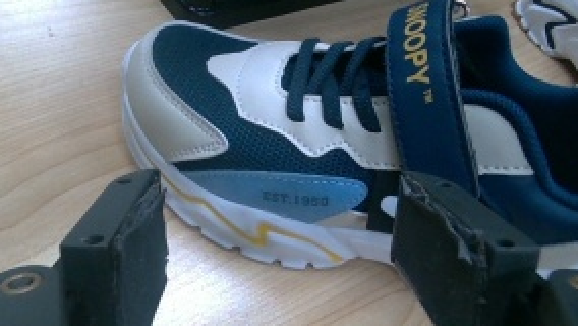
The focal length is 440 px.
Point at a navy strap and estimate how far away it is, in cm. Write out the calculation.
Pixel: (434, 143)
Opposite edges: (392, 103), (458, 94)
Size in the image = √((458 − 392)² + (103 − 94)²) = 67 px
Actual size ≈ 2.2 cm
Distance from the camera = focal length × actual size / size in the image = 440 × 2.2 / 67 = 14.4 cm
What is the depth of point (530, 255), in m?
0.07
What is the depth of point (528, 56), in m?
0.34
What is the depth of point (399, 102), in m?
0.16
